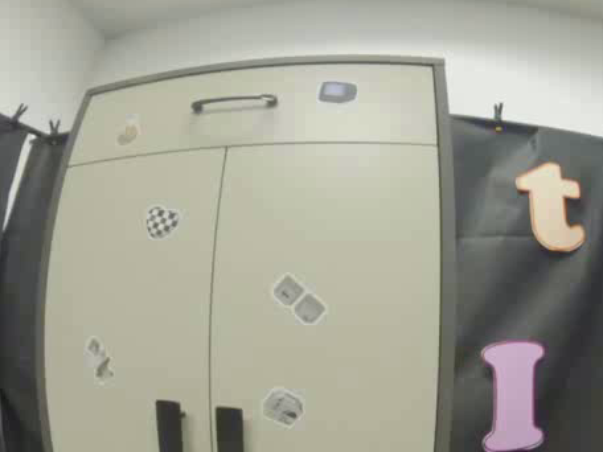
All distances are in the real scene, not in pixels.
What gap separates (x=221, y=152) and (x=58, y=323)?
313 mm

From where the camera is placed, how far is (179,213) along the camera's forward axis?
1.658 ft

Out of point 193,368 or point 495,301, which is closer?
point 193,368

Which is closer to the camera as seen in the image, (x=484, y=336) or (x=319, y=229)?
(x=319, y=229)

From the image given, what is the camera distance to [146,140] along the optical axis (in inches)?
21.87

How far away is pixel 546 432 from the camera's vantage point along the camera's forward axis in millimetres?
786

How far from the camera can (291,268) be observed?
18.03 inches

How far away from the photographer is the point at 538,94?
115.8cm

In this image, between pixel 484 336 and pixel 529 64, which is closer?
pixel 484 336

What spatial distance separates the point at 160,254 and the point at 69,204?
0.185 meters

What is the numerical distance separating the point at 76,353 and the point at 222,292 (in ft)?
0.708

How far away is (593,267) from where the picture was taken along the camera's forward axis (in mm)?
894

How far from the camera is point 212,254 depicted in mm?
480

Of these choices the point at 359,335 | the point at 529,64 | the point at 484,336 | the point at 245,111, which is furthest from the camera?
the point at 529,64

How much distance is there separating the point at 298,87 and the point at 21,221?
0.983 m

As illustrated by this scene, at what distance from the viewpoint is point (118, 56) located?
1.584 meters

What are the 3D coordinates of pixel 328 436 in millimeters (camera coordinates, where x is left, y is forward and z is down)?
(-26, 396, 242)

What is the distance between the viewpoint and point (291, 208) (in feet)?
1.579

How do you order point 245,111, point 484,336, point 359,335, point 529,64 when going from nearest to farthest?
point 359,335, point 245,111, point 484,336, point 529,64

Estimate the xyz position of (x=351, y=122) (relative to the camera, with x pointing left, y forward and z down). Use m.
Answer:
(-0.055, 0.508, -0.144)

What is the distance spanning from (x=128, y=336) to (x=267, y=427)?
7.96 inches

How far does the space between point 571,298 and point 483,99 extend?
688mm

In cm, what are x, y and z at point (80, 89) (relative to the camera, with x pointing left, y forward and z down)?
(85.7, 149.5, -68.4)
